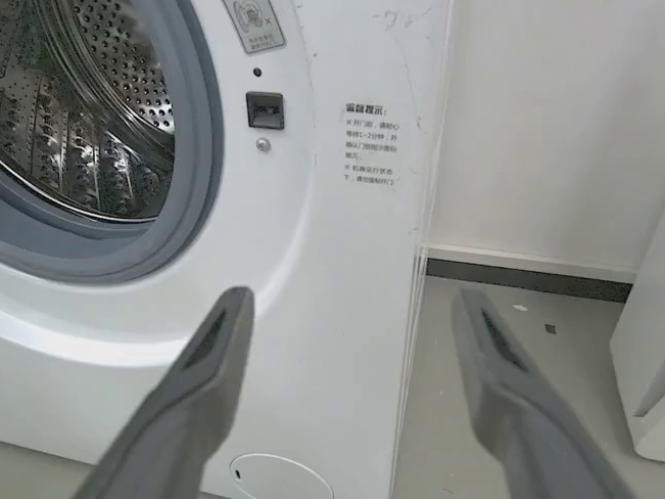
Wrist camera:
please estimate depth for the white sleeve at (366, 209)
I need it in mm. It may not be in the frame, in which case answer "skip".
skip
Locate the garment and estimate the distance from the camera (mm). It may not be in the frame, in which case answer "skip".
skip
The point at (149, 319) and the washing machine at (330, 248): which is further from the camera? It may not be in the frame, in which case answer "skip".
The point at (149, 319)
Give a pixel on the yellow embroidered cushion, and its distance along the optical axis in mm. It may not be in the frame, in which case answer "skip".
skip
